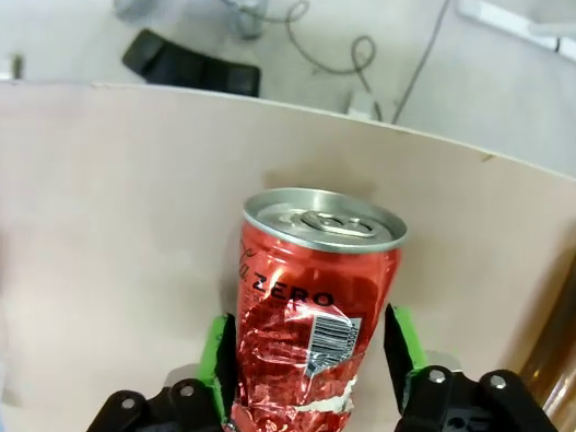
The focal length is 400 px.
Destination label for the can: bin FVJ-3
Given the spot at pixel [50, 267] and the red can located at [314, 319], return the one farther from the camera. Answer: the spot at pixel [50, 267]
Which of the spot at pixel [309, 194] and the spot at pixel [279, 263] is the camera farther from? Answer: the spot at pixel [309, 194]
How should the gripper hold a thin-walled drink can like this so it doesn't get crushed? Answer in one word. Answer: Gently
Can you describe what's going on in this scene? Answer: A gripper with black and green fingers is positioned around a crumpled red drink can above a pale surface with a curved edge. Beyond the edge, a light floor is visible with cables and a dark object lying on it. Part of a shiny brown object shows at the right side.
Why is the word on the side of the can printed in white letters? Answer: The word "ZERO" on the can is actually printed in black letters.
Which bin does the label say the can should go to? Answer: Bin FVJ-3
